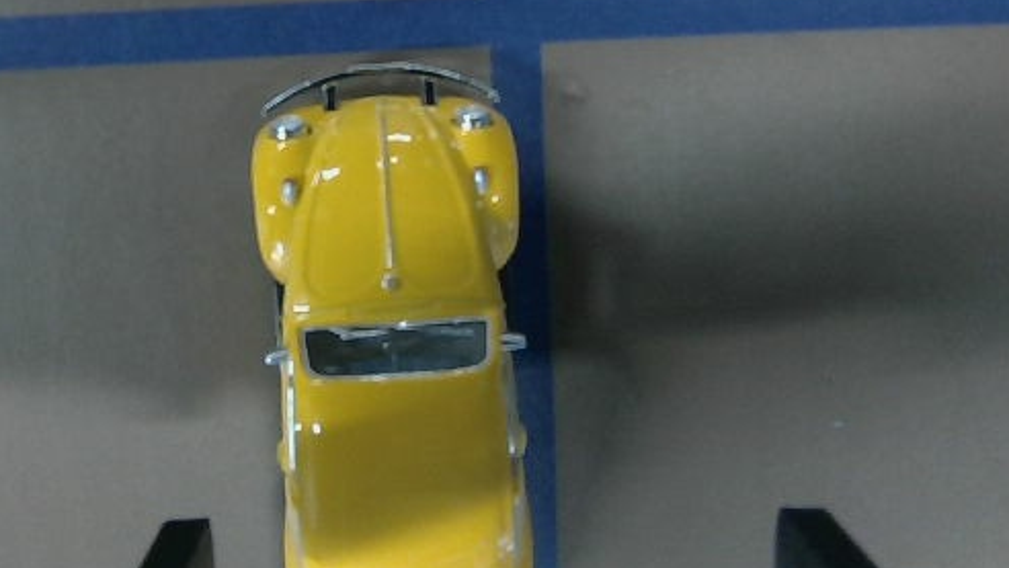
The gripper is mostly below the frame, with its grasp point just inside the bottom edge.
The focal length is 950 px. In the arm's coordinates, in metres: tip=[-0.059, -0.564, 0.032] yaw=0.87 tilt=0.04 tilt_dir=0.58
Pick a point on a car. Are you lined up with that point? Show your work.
Car: pixel (382, 185)
Going straight down, the gripper lands at: (486, 543)
Offset right in the picture ≈ -0.016 m
Offset up in the picture ≈ 0.061 m
Picture right, in the arm's axes = (cos(yaw), sin(yaw)) = (cos(0.87), sin(0.87)) = (0.645, 0.764)
Picture up, in the arm's axes = (-sin(yaw), cos(yaw)) = (-0.764, 0.645)
Move = offset right · picture right + offset up · picture up = -0.016 · (0.645, 0.764) + 0.061 · (-0.764, 0.645) = (-0.057, 0.027) m
Goal = tip + move = (-0.059, -0.564) + (-0.057, 0.027) = (-0.116, -0.537) m
Length of the move = √((-0.057)² + 0.027²) = 0.063 m
Lined up (within 0.02 m)? 0.063 ≥ 0.02, so no
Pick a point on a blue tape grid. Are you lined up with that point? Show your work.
Blue tape grid: pixel (519, 17)
Going straight down, the gripper lands at: (486, 543)
Offset right in the picture ≈ 0.012 m
Offset up in the picture ≈ 0.090 m
Picture right, in the arm's axes = (cos(yaw), sin(yaw)) = (cos(0.87), sin(0.87)) = (0.645, 0.764)
Picture up, in the arm's axes = (-sin(yaw), cos(yaw)) = (-0.764, 0.645)
Move = offset right · picture right + offset up · picture up = 0.012 · (0.645, 0.764) + 0.090 · (-0.764, 0.645) = (-0.061, 0.067) m
Goal = tip + move = (-0.059, -0.564) + (-0.061, 0.067) = (-0.120, -0.497) m
Length of the move = √((-0.061)² + 0.067²) = 0.091 m
Lined up (within 0.02 m)? 0.091 ≥ 0.02, so no
